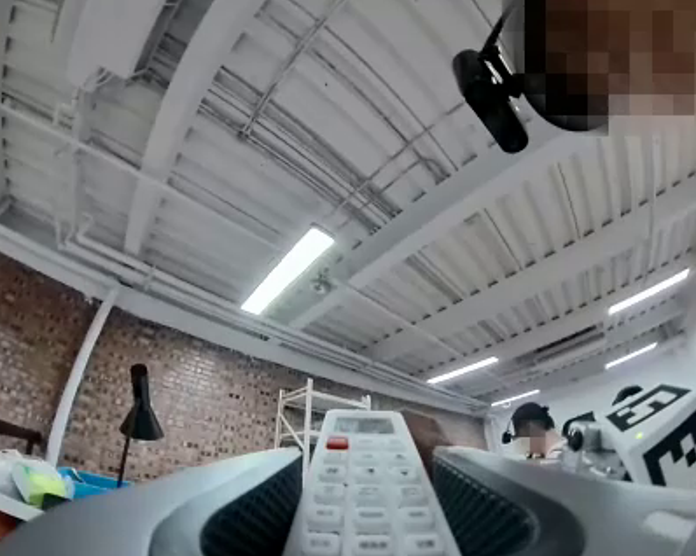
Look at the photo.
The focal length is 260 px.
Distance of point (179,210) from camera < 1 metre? no
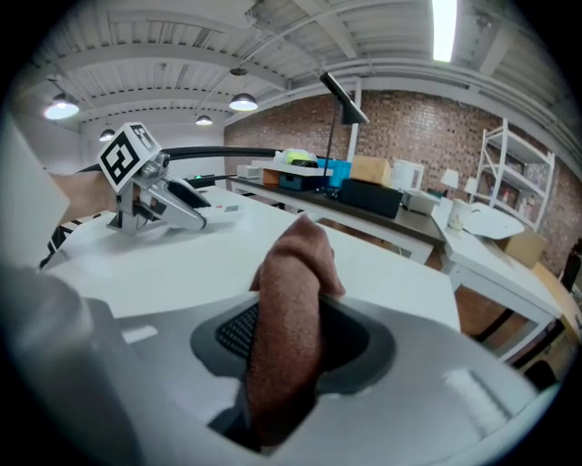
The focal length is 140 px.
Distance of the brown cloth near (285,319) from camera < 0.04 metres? no
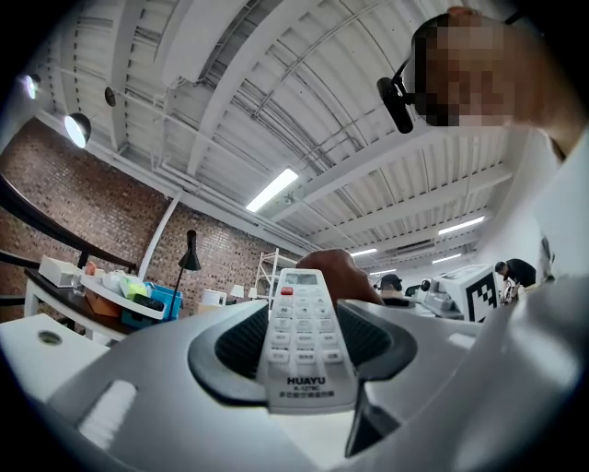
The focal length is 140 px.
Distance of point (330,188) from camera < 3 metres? yes
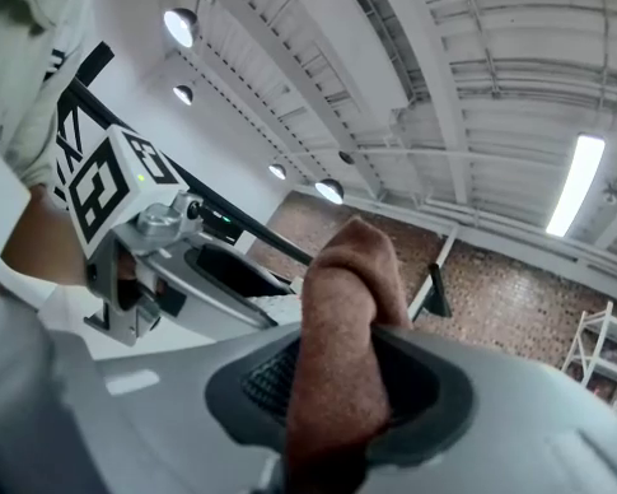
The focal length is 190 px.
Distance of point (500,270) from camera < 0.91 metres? no
